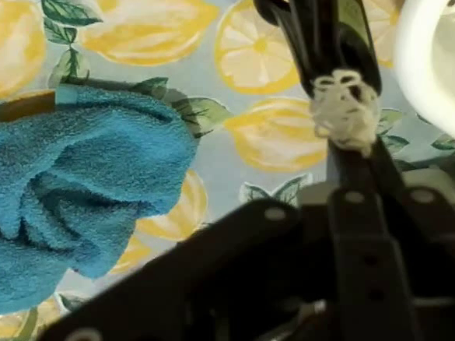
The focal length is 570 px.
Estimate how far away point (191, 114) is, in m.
0.421
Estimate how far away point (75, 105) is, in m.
0.383
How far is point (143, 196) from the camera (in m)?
0.400
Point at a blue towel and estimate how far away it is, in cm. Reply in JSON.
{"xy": [75, 170], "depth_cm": 37.8}
